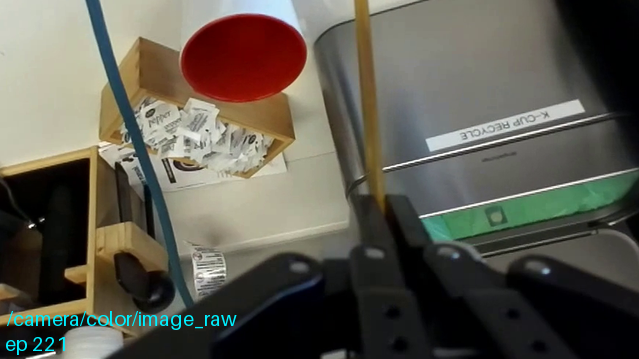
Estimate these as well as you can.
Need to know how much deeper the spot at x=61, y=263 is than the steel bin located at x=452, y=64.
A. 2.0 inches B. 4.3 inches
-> B.
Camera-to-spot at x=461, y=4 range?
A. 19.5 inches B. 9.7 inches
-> A.
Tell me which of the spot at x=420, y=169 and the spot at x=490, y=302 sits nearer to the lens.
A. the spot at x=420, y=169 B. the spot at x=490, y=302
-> B.
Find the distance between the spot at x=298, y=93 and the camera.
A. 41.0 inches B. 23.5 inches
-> B.
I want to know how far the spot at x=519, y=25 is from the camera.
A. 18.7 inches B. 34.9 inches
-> A.
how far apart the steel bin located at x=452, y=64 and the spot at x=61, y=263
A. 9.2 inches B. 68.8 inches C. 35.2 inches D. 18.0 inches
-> D.
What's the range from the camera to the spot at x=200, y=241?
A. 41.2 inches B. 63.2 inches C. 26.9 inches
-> C.
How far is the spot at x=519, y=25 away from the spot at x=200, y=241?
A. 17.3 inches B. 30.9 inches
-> A.
